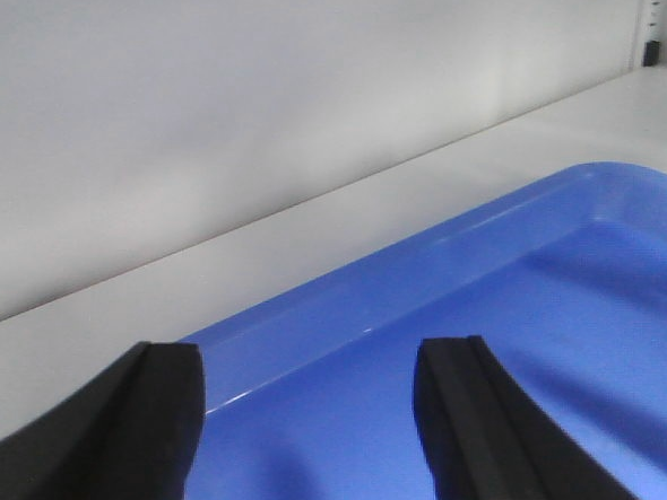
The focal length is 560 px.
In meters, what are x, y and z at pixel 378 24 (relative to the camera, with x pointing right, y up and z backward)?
(0.032, 0.165, -0.404)

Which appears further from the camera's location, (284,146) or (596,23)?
(596,23)

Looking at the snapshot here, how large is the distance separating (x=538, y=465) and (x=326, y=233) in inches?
12.54

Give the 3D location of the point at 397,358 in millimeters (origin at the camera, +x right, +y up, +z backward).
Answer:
(31, -54, -280)

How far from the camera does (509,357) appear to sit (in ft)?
0.901

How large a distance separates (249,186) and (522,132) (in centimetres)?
24.7

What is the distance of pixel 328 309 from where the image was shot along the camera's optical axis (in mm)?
285

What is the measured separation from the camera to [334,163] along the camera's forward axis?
439 mm

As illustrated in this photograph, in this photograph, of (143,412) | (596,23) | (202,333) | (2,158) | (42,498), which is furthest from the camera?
(596,23)

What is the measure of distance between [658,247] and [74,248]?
1.166 feet

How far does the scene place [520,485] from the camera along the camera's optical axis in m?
0.073

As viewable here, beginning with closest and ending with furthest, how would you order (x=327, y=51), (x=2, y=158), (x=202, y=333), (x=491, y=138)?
(x=202, y=333) < (x=2, y=158) < (x=327, y=51) < (x=491, y=138)

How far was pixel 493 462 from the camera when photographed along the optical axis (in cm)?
7.7

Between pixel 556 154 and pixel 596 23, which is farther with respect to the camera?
pixel 596 23

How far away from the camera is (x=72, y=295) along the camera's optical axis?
362 mm

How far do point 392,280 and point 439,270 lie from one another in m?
0.030

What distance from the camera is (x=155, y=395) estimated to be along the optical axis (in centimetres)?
9.2

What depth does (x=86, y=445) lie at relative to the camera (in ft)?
0.249

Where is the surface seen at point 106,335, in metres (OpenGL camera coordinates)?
(-0.132, -0.050, -0.325)

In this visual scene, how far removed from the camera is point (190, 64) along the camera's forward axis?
0.344m

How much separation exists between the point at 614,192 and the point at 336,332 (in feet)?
0.651

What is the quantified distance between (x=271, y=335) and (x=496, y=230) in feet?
0.479

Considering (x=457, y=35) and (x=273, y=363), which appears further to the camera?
(x=457, y=35)
